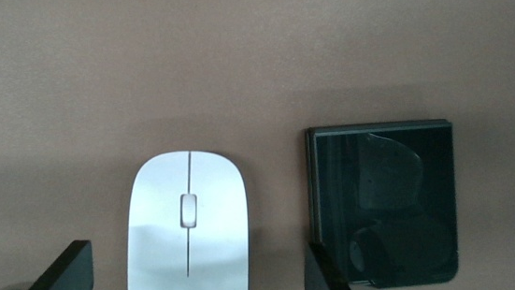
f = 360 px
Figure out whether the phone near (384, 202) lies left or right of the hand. right
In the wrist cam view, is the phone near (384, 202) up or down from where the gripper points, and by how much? 2.3 cm up
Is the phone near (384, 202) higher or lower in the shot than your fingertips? higher
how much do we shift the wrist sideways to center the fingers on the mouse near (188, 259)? 0.5 cm left
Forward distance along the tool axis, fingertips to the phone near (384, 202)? 1.8 cm
